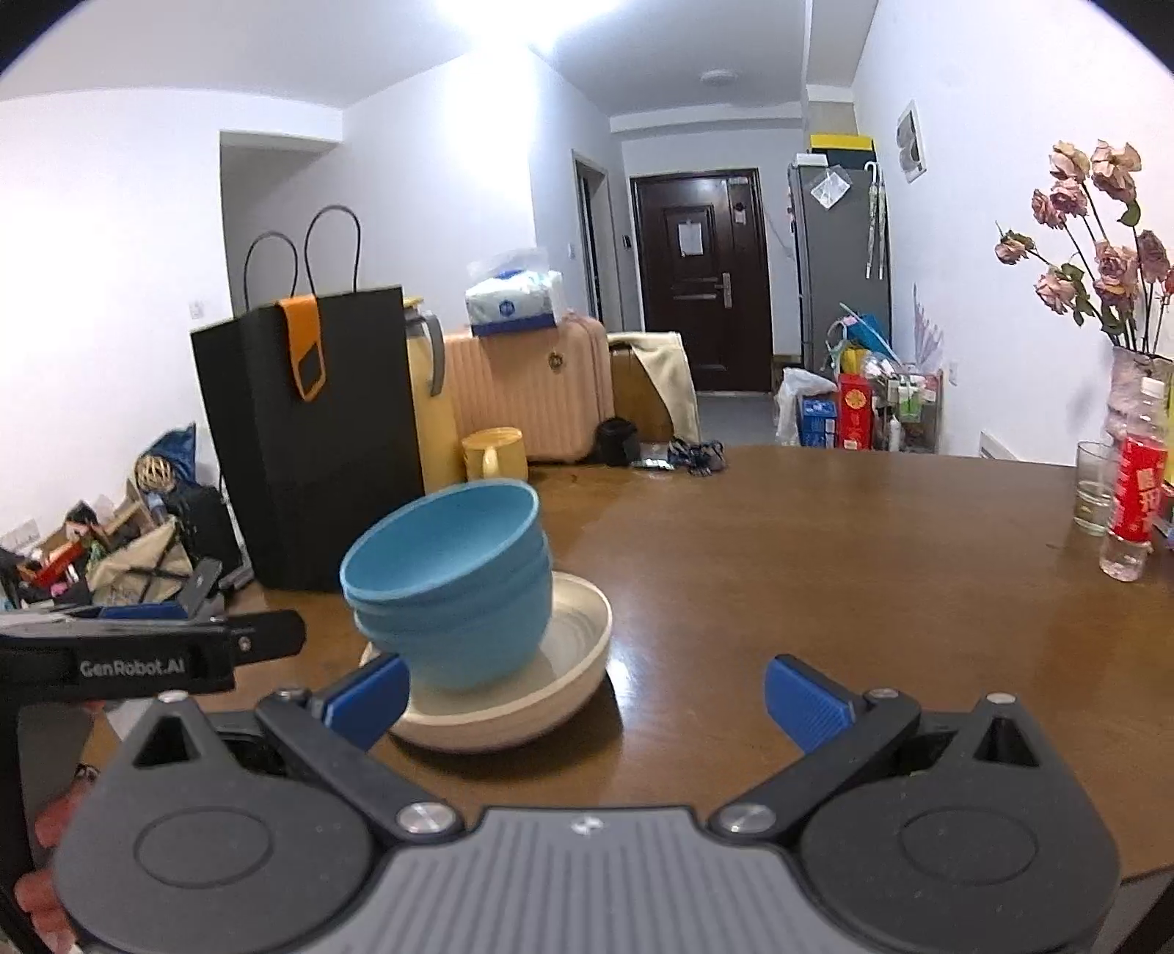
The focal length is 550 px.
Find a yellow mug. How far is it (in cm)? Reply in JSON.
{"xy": [495, 452], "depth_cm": 78.3}
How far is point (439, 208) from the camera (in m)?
2.812
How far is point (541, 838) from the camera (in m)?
0.052
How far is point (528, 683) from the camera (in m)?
0.383
